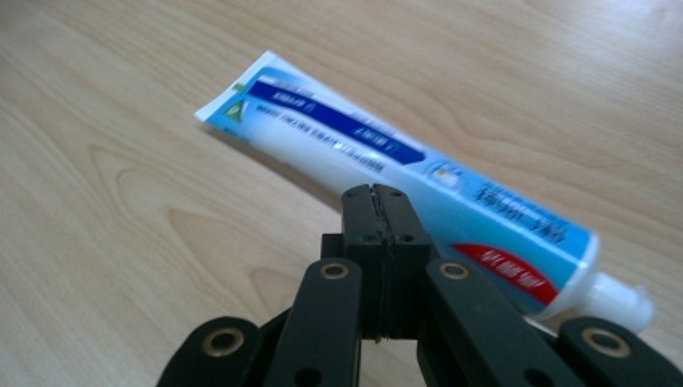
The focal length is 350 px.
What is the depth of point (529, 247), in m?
0.120
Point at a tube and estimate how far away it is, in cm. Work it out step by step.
Location: (347, 152)
Endpoints: (228, 88), (648, 323)
Apparent size = √((648 - 228)² + (323 - 88)²) = 481 px
Actual size ≈ 21.8 cm
Distance = focal length · actual size / apparent size = 350 · 21.8 / 481 = 15.9 cm
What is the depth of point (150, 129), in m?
0.205
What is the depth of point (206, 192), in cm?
18.3
